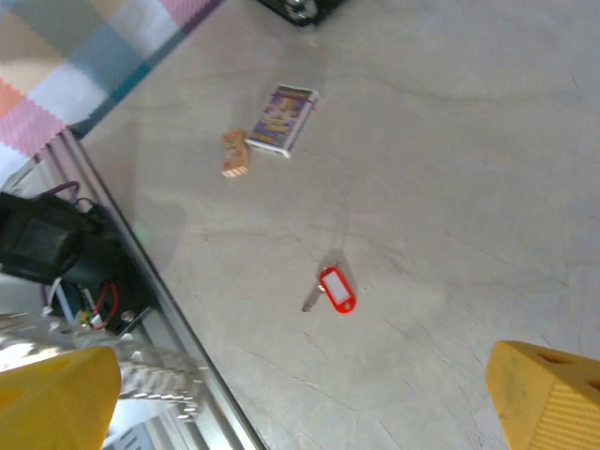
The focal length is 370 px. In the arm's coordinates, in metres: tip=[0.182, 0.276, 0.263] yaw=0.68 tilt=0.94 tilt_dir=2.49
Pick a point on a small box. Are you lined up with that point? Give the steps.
Small box: pixel (288, 107)
Spot straight below the gripper: (396, 388)
Error right in the picture ~ -0.086 m
Error up in the picture ~ 0.313 m
Picture right, in the arm's axes = (cos(yaw), sin(yaw)) = (cos(0.68), sin(0.68)) = (0.778, 0.629)
Picture up, in the arm's axes = (-sin(yaw), cos(yaw)) = (-0.629, 0.778)
Move = error right * picture right + error up * picture up = -0.086 * (0.778, 0.629) + 0.313 * (-0.629, 0.778) = (-0.264, 0.189) m
Goal = tip + move = (0.182, 0.276) + (-0.264, 0.189) = (-0.082, 0.465) m
Length of the move = sqrt((-0.264)**2 + 0.189**2) = 0.325 m
Lined up (within 0.02 m)? 0.325 >= 0.02, so no
